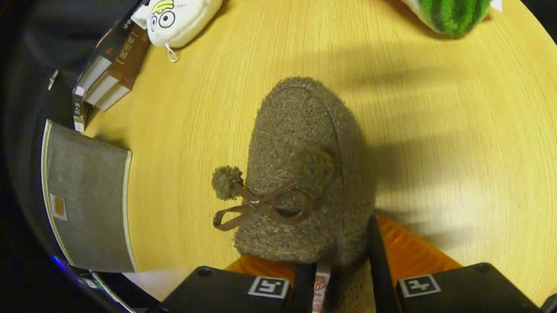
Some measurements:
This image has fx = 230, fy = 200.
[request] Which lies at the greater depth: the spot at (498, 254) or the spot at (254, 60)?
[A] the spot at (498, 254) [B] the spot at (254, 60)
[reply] [B]
